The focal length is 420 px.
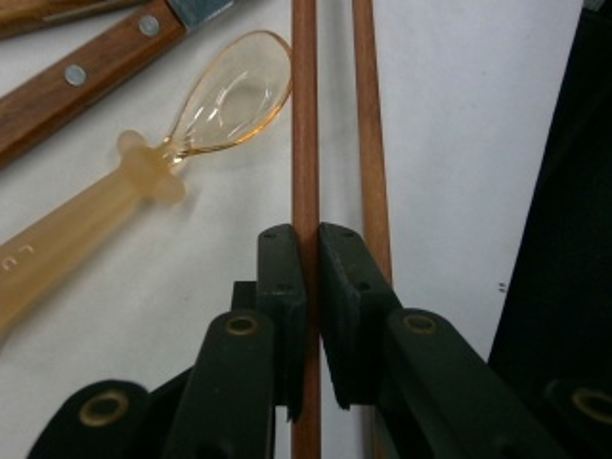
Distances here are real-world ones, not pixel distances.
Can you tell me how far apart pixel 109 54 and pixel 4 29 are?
0.123ft

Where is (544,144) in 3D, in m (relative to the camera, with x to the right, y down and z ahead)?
(0.081, -0.029, 0.149)

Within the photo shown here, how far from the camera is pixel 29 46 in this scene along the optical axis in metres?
0.132

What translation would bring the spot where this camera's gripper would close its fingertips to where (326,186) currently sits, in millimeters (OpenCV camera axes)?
(6, -21, 21)

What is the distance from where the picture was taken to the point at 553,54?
155mm

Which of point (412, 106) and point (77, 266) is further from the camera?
point (412, 106)

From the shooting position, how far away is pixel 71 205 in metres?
0.115

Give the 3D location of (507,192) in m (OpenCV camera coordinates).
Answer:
(0.067, -0.012, 0.144)

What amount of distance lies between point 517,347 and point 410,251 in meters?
0.047

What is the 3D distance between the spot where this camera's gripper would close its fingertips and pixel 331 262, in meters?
0.026

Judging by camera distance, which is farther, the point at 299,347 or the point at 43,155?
the point at 43,155

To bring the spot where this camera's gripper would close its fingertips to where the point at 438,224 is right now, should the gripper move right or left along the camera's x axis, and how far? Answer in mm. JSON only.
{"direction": "right", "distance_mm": 43}

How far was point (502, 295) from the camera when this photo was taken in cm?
13.8

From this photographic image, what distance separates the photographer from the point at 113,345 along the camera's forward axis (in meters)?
0.120

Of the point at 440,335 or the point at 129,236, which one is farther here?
the point at 129,236

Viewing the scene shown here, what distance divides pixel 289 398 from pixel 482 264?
0.089 m

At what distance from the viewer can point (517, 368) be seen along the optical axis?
0.454 ft

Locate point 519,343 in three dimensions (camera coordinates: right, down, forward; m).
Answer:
(0.069, 0.037, 0.141)

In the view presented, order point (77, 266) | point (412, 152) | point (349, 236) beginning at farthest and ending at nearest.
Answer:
1. point (412, 152)
2. point (77, 266)
3. point (349, 236)

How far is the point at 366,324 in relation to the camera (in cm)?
7.5

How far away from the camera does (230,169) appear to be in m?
0.133

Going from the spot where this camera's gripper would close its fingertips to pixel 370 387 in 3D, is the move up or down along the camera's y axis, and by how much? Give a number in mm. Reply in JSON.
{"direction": "down", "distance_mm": 21}

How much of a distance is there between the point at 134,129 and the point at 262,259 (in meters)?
0.075

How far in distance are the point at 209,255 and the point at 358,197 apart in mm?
51

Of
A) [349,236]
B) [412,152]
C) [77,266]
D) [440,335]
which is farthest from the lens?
[412,152]

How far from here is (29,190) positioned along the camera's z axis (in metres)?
0.124

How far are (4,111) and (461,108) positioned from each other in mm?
147
